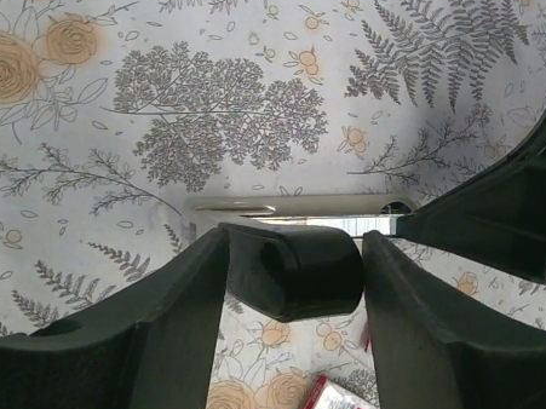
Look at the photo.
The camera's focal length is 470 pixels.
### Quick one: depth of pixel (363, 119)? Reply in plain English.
Pixel (363, 119) sits 31.1 cm from the camera.

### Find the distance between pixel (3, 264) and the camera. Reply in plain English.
From the lens, pixel (3, 264) is about 26.9 cm away.

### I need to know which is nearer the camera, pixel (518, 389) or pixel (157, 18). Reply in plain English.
Measured from the camera, the closer of pixel (518, 389) and pixel (157, 18) is pixel (518, 389).

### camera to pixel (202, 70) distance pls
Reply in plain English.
From the lens, pixel (202, 70) is about 28.9 cm away.

